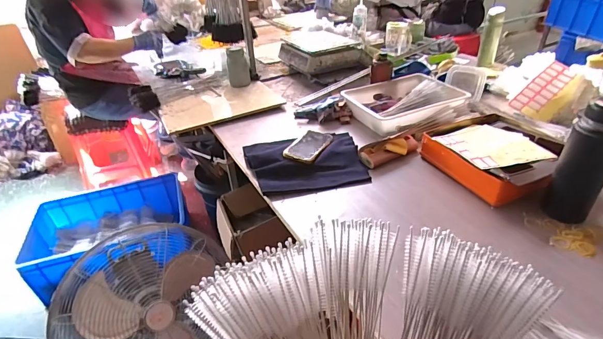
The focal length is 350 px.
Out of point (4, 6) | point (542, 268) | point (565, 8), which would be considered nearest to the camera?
point (542, 268)

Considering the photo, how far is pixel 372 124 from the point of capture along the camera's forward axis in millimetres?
995

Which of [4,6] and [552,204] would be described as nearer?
[552,204]

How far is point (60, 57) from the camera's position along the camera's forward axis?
4.430 ft

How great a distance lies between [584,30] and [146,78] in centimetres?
242.0

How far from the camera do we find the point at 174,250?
110.2 cm

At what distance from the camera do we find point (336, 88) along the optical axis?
1234 mm

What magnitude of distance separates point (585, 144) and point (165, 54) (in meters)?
1.632

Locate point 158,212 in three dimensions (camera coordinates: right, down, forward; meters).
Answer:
(-0.659, 0.199, 1.616)

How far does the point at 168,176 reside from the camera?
1.663 m

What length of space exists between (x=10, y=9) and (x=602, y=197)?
2522mm

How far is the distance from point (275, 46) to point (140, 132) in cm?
86.0

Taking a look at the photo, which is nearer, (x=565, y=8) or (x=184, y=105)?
(x=184, y=105)

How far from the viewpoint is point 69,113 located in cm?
159.2

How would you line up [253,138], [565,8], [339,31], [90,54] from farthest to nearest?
1. [565,8]
2. [339,31]
3. [90,54]
4. [253,138]

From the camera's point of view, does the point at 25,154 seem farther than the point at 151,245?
Yes

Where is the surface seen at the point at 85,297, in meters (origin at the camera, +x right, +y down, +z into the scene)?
(-0.558, 0.331, 0.909)

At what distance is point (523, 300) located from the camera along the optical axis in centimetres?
23.1

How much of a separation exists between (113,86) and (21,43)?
34.24 inches

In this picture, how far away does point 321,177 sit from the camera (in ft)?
2.687

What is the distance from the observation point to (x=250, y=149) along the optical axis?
926 millimetres

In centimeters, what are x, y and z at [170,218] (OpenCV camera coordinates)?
(-61.3, 22.8, 165.1)

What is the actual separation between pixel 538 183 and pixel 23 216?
7.140ft
